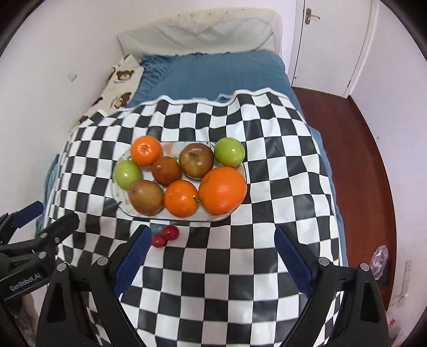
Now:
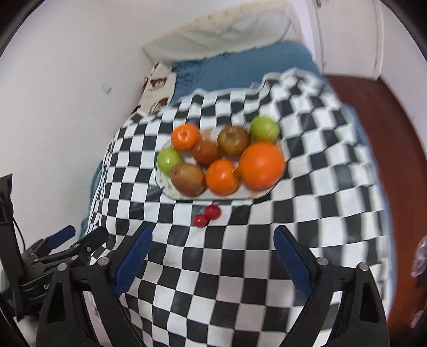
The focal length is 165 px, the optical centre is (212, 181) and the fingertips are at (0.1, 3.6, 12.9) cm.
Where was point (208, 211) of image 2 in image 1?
[167, 232]
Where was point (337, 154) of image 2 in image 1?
[302, 183]
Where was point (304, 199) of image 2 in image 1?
[265, 226]
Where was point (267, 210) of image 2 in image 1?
[227, 235]
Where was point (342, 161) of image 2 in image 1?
[306, 190]
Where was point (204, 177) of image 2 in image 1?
[162, 197]
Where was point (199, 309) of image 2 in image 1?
[165, 326]
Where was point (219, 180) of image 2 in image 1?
[178, 203]
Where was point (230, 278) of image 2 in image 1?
[192, 298]
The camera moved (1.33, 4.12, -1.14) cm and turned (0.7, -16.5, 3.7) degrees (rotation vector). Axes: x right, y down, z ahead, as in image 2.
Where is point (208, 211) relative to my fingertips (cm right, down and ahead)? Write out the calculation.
Match in image 1: (167, 232)
Lens distortion: too large to triangulate
Depth ≈ 29.5 cm
Right of the camera = (x - centre x) * depth / focal length = (208 - 212) * 29.5 / 165 = -0.7 cm
Down from the camera = (y - centre y) * depth / focal length = (211 - 181) * 29.5 / 165 = 5.4 cm
From the fingertips = (right, down, depth) - fingertips = (-0.7, 5.4, 29.5) - (0.1, 3.6, 12.9) = (-0.8, 1.8, 16.6) cm
Between the fingers? no
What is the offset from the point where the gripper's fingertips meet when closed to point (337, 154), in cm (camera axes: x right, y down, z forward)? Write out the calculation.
Match in image 1: (302, 183)
Lens distortion: too large to triangulate
Depth ≈ 22.2 cm
Right of the camera ≈ 21.7 cm
Down from the camera ≈ -4.7 cm
From the fingertips = (right, down, depth) - fingertips = (21.7, -4.7, 22.2) - (0.1, 3.6, 12.9) = (21.6, -8.3, 9.3) cm
Between the fingers? no
